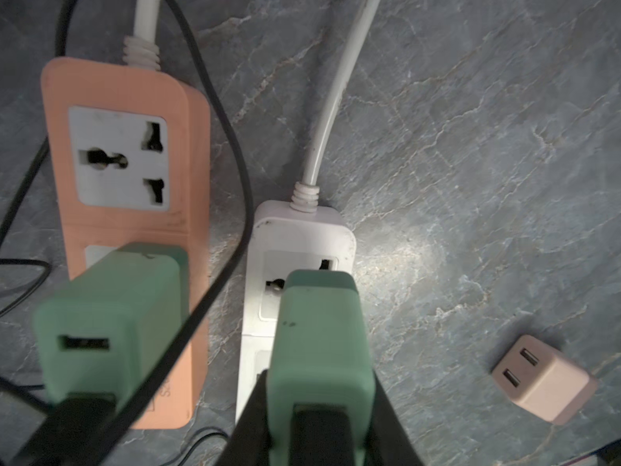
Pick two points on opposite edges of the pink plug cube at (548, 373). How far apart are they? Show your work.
Real size ~ 4.1 cm
Edges: (522, 408), (563, 354)
Size in pixels = sqrt((563 - 522)**2 + (408 - 354)**2) = 68 px
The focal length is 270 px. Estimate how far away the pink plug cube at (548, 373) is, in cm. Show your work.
Depth = focal length * real size / size in pixels = 270 * 4.1 / 68 = 16.3 cm
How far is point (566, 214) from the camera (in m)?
0.162
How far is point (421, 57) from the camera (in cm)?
12.9
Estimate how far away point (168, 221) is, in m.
0.107
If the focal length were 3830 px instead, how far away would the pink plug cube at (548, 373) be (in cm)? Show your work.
Depth = focal length * real size / size in pixels = 3830 * 4.1 / 68 = 230.9 cm
